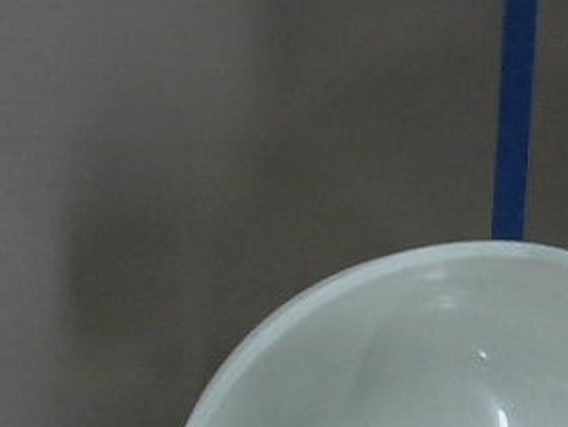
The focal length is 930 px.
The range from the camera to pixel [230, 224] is 26.5 centimeters.
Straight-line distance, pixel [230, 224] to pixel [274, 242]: 1.4 centimeters.
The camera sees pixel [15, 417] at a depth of 25.8 centimeters.
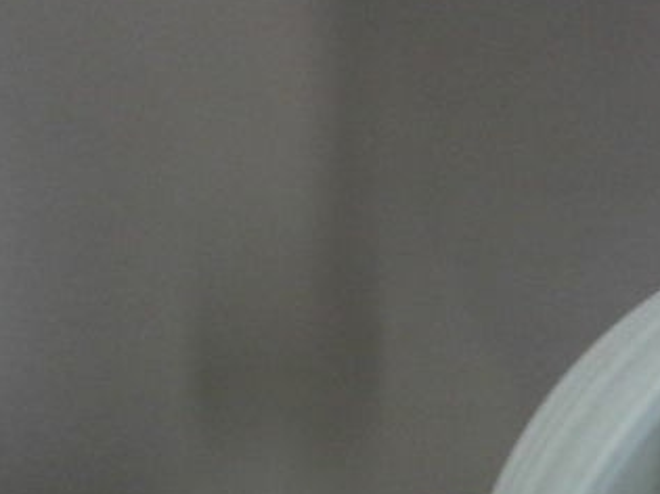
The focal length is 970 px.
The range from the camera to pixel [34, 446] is 23.0 centimeters.
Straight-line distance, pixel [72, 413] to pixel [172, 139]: 6.9 centimeters.
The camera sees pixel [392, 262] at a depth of 24.7 centimeters.
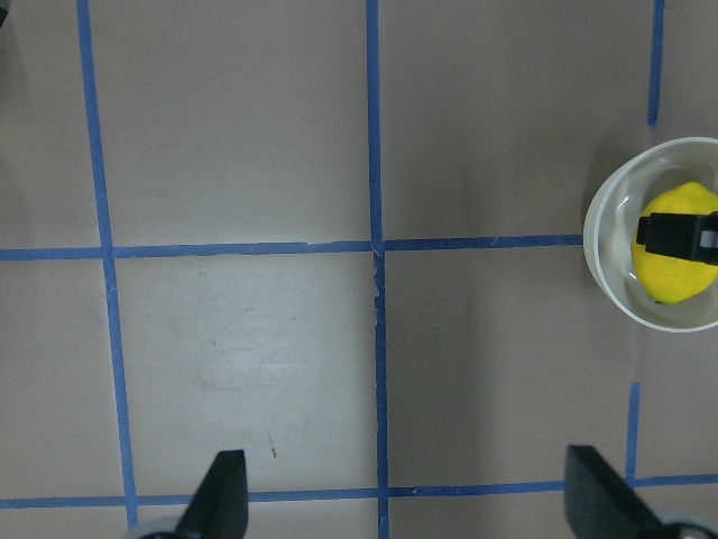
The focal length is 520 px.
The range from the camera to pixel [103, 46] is 43.5 centimeters.
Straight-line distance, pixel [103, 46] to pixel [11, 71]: 8.1 centimeters.
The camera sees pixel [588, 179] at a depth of 46.0 centimeters.
